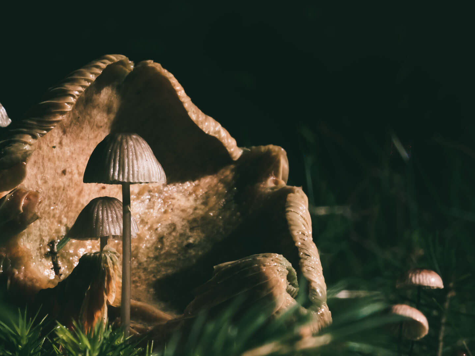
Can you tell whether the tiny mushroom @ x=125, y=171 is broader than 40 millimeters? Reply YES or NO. NO.
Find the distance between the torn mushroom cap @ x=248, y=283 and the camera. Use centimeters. The depth is 12.5 centimeters.
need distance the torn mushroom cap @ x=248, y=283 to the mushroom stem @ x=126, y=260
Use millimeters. Roughly 28 millimeters in a straight line.
